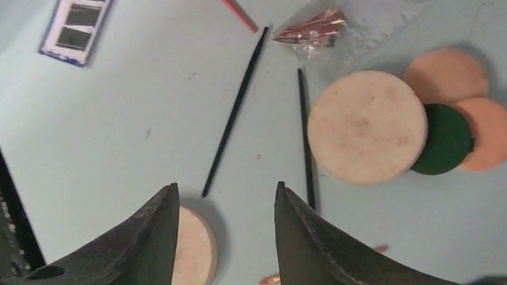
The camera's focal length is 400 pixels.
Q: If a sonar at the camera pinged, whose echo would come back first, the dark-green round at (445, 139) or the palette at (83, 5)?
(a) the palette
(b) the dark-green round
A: (b)
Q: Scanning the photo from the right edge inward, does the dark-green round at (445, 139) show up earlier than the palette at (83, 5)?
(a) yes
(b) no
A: (a)
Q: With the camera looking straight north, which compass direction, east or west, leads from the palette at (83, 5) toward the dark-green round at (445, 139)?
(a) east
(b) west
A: (a)
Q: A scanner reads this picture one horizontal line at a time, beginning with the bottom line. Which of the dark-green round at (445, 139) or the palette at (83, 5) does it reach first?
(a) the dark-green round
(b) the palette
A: (a)
